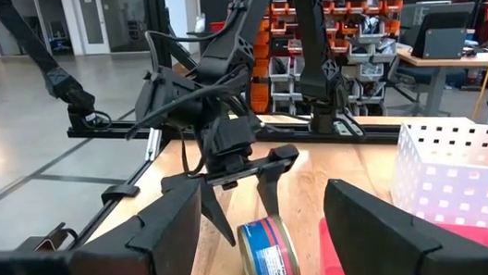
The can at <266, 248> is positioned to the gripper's right.
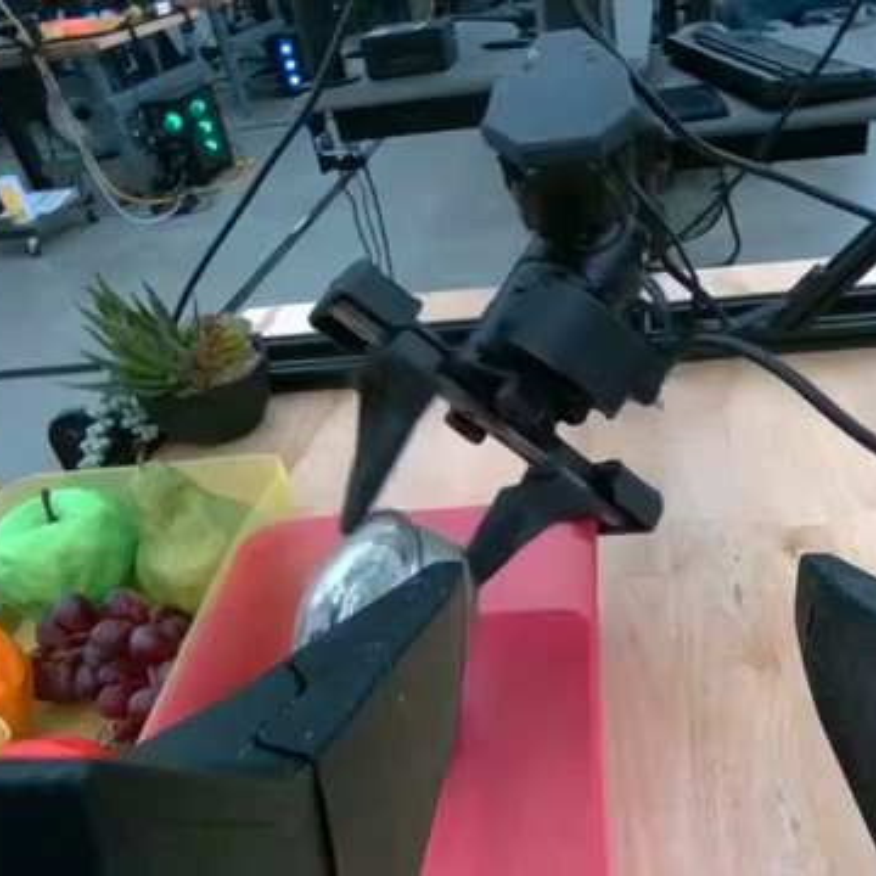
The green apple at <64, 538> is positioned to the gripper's left.
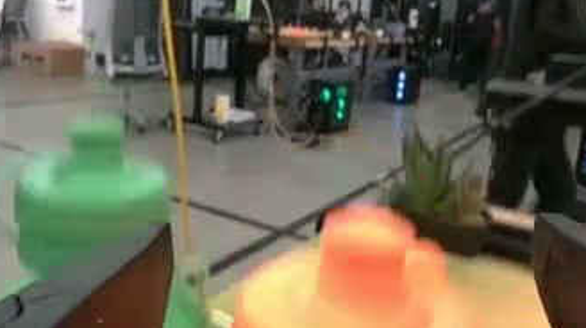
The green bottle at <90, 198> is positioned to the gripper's left.
